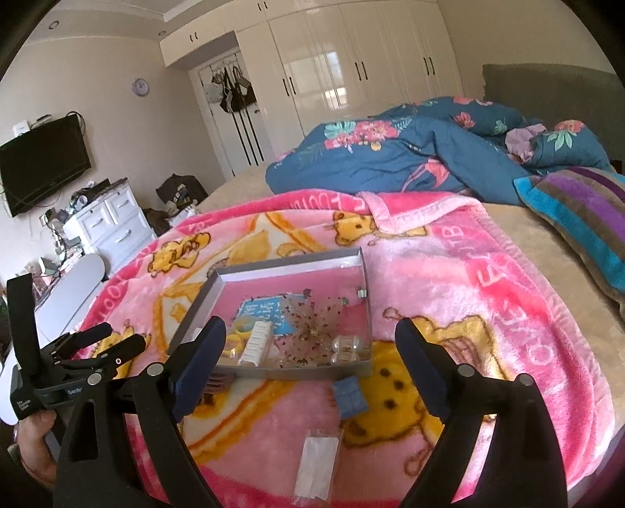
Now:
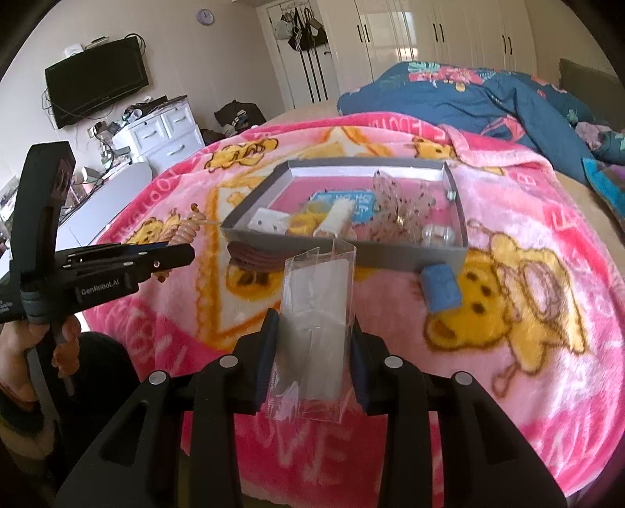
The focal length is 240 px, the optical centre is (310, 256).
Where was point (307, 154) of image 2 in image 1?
[236, 251]
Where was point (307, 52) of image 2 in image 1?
[238, 112]
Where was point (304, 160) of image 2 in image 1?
[231, 266]
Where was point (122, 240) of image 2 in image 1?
[89, 352]
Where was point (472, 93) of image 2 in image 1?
[388, 149]
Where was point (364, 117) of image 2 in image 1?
[286, 198]
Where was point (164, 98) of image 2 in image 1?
[106, 181]
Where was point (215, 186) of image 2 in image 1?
[158, 295]
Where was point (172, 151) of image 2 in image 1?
[119, 238]
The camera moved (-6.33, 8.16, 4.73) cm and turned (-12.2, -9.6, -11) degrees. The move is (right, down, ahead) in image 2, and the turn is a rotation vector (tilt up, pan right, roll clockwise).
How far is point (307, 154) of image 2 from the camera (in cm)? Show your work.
Same point in image 1: (236, 251)
Lens distortion: too large to triangulate
Depth ≈ 55.3 cm
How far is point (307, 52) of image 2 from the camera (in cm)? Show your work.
Same point in image 1: (238, 112)
Lens distortion: too large to triangulate
Depth ≈ 234.9 cm
